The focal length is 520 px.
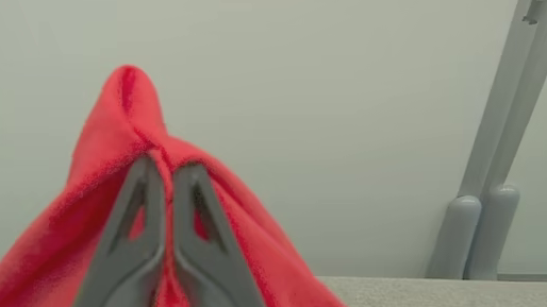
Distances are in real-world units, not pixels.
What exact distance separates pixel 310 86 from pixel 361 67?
56mm

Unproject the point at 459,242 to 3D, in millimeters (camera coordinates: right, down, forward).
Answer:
(232, 114, 738)

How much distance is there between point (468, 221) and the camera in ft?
2.363

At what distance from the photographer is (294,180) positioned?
2.191 ft

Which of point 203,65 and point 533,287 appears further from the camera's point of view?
point 203,65

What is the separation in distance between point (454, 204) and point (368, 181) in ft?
0.366

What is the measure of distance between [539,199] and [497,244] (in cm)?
7.7

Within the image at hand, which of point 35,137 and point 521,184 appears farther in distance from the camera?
point 521,184

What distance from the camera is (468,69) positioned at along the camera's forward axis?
61.7cm

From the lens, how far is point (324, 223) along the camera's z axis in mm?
712

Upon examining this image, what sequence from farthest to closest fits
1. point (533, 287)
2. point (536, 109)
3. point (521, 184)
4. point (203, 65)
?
point (521, 184)
point (536, 109)
point (203, 65)
point (533, 287)

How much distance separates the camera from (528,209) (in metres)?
0.757

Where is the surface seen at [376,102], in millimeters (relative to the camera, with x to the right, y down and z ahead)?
(111, -58, 623)

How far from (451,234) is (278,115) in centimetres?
28.5

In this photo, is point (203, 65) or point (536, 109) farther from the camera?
point (536, 109)

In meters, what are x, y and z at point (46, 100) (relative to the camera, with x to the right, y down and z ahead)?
(-0.259, -0.062, 0.563)

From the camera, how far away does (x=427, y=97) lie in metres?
0.629

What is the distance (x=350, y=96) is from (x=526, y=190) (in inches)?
11.06

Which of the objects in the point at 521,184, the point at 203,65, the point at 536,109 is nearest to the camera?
the point at 203,65

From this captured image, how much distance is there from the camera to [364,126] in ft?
2.096

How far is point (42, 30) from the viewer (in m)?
0.519

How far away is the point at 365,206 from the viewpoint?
70.3 cm
